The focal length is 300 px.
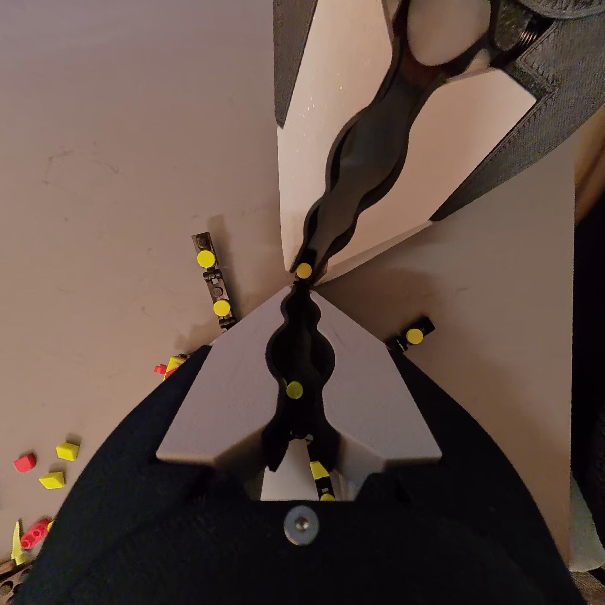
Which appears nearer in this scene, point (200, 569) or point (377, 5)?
point (200, 569)

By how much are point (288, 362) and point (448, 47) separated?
0.137m

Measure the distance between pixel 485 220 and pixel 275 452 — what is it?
0.161 metres

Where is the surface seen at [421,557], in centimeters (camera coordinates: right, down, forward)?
(1.9, 4.0, 4.3)

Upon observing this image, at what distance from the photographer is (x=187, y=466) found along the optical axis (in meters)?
0.061

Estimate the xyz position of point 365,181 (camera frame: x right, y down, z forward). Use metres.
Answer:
(0.033, -0.062, 0.161)

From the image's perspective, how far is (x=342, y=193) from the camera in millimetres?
161

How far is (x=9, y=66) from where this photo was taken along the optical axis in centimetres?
15.6

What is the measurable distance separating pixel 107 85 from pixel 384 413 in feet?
0.651

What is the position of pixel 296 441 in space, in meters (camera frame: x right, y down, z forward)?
(-0.004, 0.077, 0.157)

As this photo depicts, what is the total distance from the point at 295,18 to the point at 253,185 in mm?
77

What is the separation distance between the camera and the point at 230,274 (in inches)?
6.23

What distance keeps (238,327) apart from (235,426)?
4.3cm

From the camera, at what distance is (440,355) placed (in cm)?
16.0

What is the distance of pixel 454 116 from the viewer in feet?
0.296

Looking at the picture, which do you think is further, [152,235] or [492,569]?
[152,235]

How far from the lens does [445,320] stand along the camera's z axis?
0.161 m

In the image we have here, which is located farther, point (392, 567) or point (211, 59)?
point (211, 59)

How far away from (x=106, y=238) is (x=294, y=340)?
0.110 m

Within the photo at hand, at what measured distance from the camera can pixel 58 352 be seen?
6.08 inches

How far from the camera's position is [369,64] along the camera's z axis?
0.089 metres

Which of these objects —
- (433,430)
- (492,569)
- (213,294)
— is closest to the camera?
(492,569)

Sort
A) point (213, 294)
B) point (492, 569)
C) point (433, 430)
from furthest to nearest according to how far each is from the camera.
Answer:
point (213, 294)
point (433, 430)
point (492, 569)
